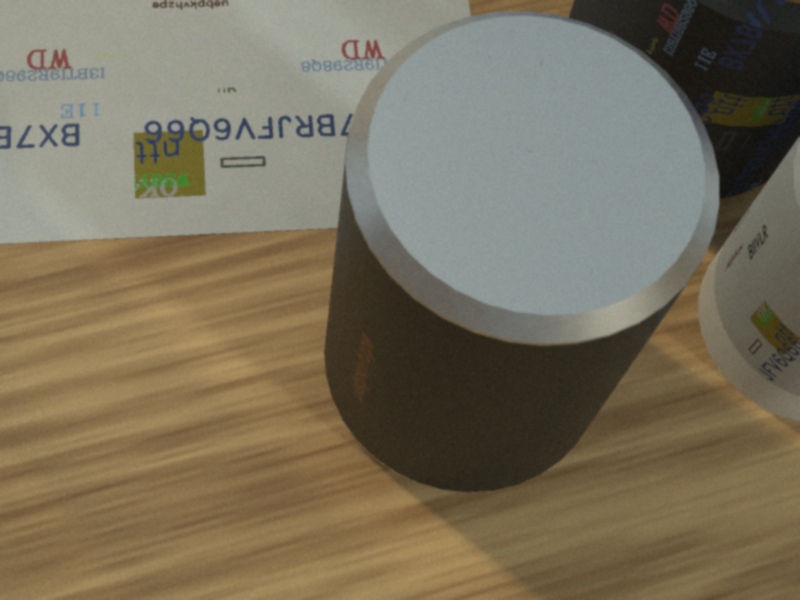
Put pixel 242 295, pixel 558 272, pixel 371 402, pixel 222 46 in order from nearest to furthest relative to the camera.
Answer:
1. pixel 558 272
2. pixel 371 402
3. pixel 242 295
4. pixel 222 46

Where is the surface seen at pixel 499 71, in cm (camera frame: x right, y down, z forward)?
(2.0, -4.5, 26.9)

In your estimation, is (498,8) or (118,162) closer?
(118,162)

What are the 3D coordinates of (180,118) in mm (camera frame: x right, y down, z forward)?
(-62, -51, 384)

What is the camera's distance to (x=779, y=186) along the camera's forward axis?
1.039 ft

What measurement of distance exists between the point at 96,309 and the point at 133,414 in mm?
31

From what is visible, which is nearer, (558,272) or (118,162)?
(558,272)

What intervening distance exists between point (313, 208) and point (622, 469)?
110 millimetres

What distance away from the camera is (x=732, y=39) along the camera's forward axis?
31.3cm

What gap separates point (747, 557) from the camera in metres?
0.347

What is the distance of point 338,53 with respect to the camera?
397 mm

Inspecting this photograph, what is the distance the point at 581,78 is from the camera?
27.0cm

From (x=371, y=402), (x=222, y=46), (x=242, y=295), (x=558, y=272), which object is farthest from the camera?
(x=222, y=46)

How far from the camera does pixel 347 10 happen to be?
1.324ft

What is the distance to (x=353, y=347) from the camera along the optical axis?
0.302m

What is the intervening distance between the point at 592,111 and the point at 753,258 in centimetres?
8.5

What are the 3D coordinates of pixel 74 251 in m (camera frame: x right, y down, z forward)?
(-0.088, -0.013, 0.364)

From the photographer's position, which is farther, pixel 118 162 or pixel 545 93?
pixel 118 162

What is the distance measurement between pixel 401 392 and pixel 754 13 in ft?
0.384

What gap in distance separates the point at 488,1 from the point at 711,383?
0.134 m

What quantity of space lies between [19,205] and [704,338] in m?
0.190

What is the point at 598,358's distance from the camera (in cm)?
26.4

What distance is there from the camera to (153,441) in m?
0.345
